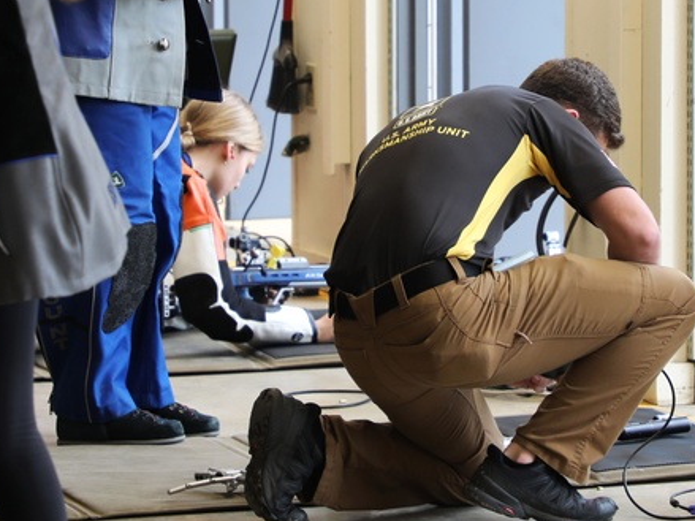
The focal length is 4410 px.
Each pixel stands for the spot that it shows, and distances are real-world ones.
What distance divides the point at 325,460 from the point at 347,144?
6317 mm

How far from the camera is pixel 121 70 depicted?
855 cm

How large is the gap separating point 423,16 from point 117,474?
5.36m

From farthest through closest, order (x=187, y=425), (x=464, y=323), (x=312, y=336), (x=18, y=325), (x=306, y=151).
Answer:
(x=306, y=151)
(x=312, y=336)
(x=187, y=425)
(x=464, y=323)
(x=18, y=325)

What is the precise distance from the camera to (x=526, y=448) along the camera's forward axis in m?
7.85

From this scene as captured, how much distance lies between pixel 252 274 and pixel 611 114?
4.37 meters

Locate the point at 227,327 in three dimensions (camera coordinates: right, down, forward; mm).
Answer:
(-295, 163, 10829)

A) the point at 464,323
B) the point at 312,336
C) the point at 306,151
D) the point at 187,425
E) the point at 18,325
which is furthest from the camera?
the point at 306,151

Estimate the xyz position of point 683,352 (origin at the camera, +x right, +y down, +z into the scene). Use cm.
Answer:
(80, 22, 1052)

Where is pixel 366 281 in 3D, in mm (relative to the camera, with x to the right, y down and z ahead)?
(33, 36, 7769)

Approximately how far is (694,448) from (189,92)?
1286 millimetres

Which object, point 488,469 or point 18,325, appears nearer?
point 18,325

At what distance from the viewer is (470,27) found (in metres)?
13.6

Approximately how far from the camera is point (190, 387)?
35.1 feet

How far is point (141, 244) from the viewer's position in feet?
29.0

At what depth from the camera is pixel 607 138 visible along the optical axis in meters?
8.23

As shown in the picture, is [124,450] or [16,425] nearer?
[16,425]

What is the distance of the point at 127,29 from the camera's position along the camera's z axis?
8.55 m

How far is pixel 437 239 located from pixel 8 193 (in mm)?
2919

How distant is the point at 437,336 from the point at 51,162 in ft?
9.40

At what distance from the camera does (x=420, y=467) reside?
7.99m

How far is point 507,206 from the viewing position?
26.5 feet

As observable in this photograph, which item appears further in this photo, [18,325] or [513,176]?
[513,176]
